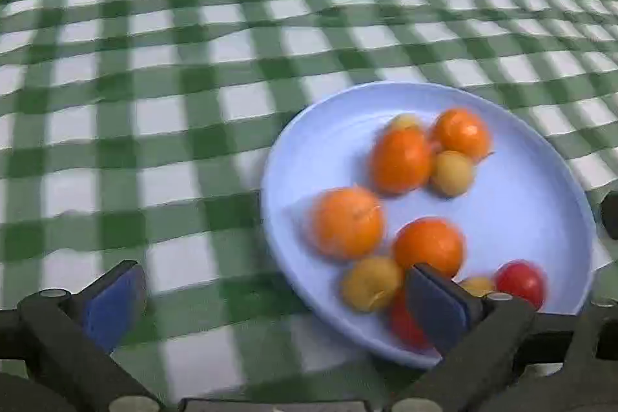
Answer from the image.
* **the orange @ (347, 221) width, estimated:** 0.037 m
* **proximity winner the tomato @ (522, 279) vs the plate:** The tomato
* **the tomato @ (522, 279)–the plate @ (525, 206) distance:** 0.081 m
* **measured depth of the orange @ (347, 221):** 0.230 m
